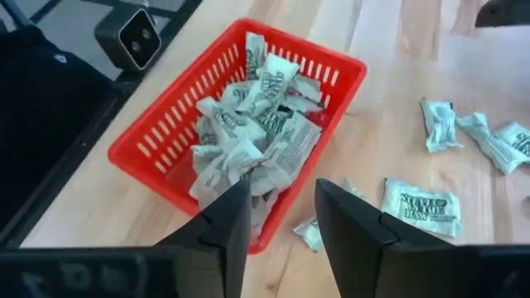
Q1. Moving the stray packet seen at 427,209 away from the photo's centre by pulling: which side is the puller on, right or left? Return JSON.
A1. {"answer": "right"}

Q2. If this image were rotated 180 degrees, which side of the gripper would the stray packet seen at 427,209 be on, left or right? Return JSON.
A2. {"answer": "left"}

